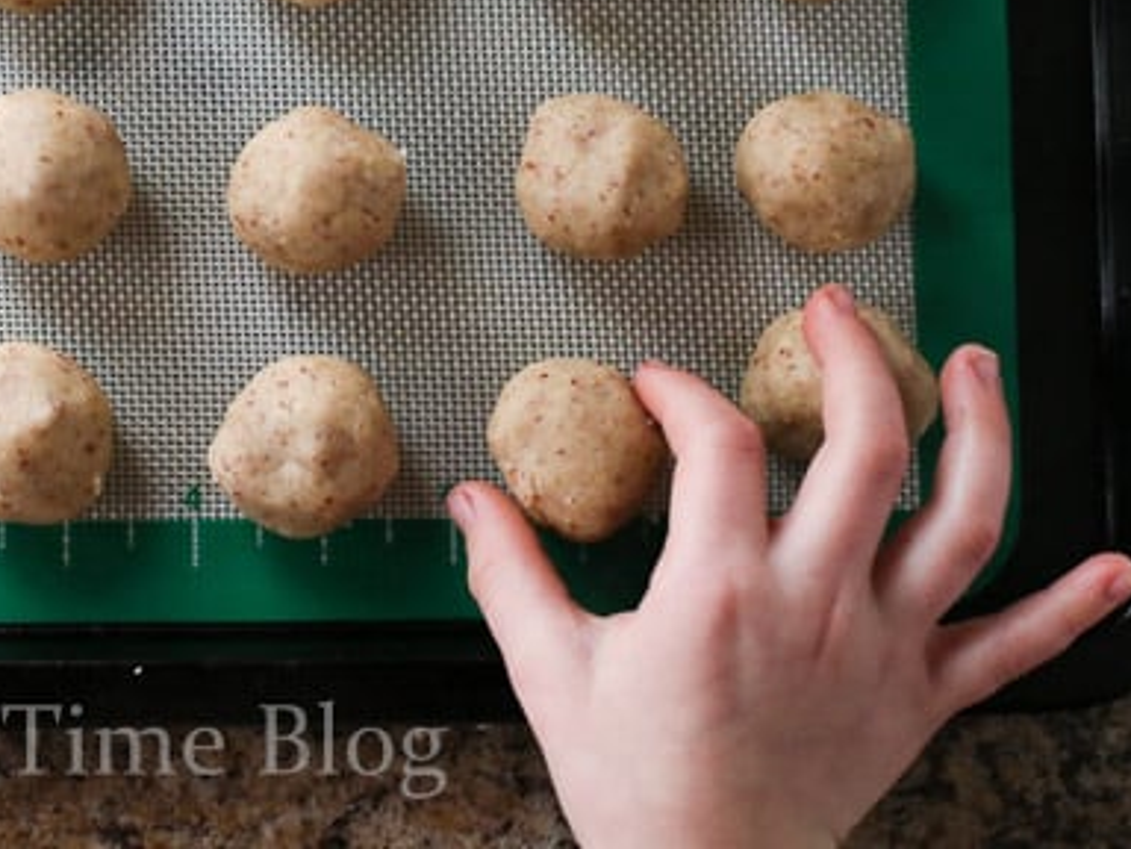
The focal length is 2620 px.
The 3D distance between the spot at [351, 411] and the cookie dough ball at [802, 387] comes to 8.7 centimeters.
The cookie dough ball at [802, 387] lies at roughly 50.6 centimeters from the camera.
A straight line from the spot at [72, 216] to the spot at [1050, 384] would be 19.8 centimeters long.
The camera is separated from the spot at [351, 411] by 50.4 centimeters.
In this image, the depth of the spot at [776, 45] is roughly 52.6 centimeters.
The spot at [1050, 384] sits 52.4 centimeters from the camera.
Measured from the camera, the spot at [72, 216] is 50.9 centimeters away.
